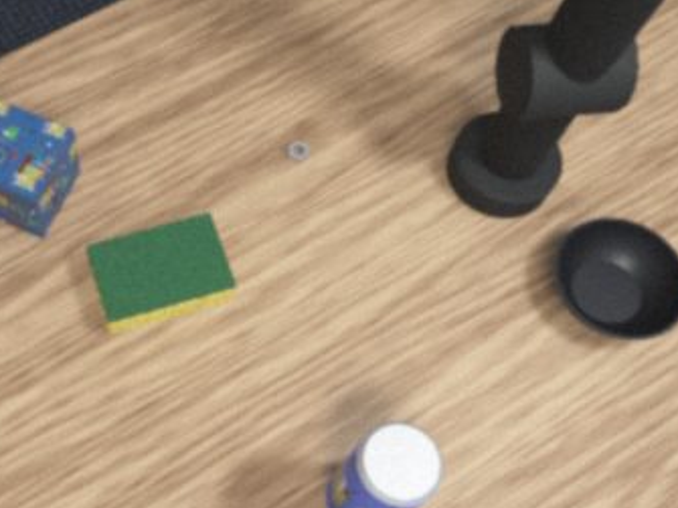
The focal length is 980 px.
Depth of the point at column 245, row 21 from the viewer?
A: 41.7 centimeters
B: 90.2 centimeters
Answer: B
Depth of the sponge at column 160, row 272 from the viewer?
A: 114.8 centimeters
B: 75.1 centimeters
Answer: B
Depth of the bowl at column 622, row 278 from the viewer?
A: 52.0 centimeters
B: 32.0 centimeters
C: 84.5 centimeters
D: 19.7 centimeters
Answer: C
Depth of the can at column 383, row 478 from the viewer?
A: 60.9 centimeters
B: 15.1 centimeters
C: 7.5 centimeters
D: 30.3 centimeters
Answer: A
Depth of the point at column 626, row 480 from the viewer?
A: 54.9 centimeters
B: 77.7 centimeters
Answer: B
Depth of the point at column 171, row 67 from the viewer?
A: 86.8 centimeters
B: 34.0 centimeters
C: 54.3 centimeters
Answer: A
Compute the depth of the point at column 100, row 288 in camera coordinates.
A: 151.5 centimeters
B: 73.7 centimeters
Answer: B
